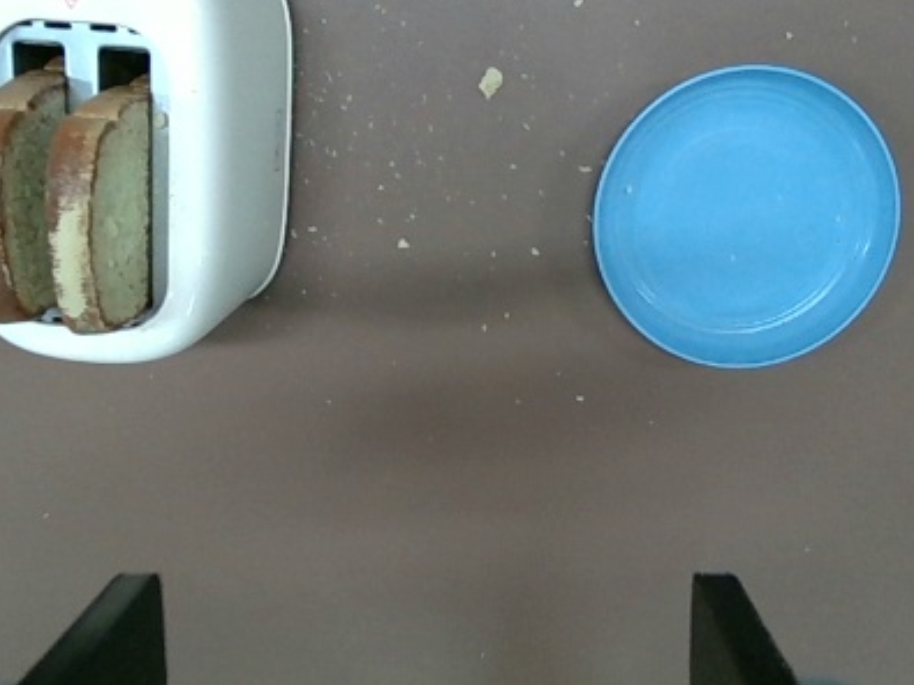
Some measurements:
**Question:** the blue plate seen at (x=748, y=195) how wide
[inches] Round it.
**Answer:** 8

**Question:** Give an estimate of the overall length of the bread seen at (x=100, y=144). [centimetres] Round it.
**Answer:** 10

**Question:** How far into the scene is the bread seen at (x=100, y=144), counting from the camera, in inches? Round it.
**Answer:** 15

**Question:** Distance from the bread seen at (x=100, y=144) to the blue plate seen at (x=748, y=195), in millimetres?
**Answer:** 400

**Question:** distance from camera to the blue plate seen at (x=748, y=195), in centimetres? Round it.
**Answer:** 59

